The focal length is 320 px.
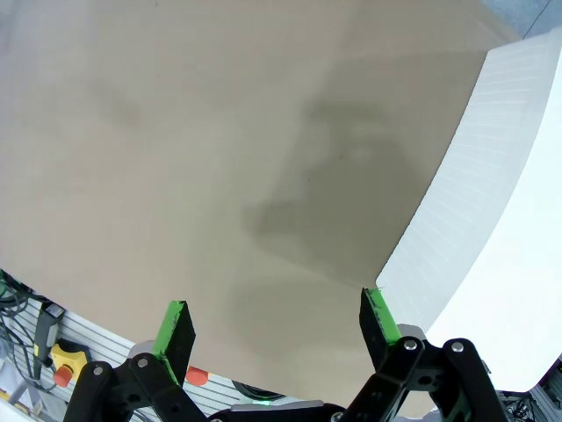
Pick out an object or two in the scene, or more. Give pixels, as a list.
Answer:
- large white plastic bin [496, 168]

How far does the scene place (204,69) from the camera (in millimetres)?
293

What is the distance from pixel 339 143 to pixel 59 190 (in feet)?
1.193

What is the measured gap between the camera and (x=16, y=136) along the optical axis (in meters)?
0.362

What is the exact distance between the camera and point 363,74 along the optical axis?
0.884ft

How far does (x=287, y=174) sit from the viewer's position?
31.0 centimetres

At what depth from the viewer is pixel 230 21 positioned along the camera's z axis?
0.901 feet

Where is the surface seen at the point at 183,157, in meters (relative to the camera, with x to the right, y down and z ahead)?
(-0.098, -0.066, 0.323)

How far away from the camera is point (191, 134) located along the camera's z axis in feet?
1.030

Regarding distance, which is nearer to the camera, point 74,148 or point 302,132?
point 302,132

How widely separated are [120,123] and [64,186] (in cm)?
13.0

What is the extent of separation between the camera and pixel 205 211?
0.335m

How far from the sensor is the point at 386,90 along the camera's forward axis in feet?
0.885

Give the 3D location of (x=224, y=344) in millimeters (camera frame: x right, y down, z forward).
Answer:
(-65, 155, 381)

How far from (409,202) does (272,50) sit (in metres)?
0.199

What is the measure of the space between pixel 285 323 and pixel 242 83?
10.37 inches

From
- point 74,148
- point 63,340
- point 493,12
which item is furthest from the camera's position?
point 63,340

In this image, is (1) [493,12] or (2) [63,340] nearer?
(1) [493,12]
